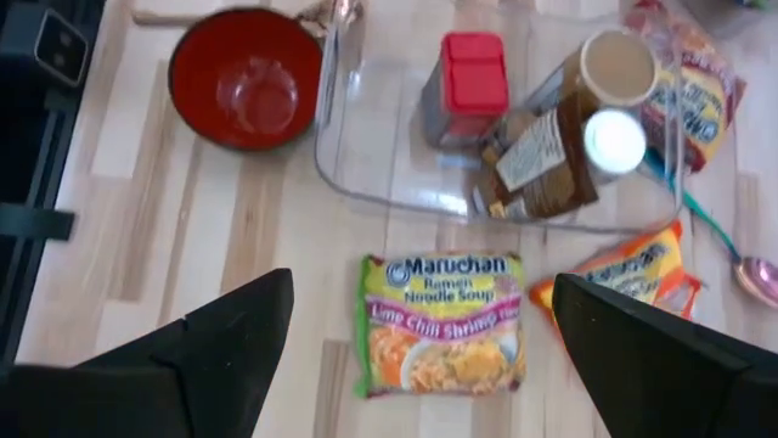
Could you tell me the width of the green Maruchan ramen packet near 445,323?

12.7 centimeters

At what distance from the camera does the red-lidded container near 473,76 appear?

About 29.0 centimeters.

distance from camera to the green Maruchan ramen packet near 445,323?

Roughly 30.5 centimeters from the viewpoint.

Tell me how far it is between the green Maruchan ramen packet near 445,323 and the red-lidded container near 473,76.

It's about 18.7 centimeters.

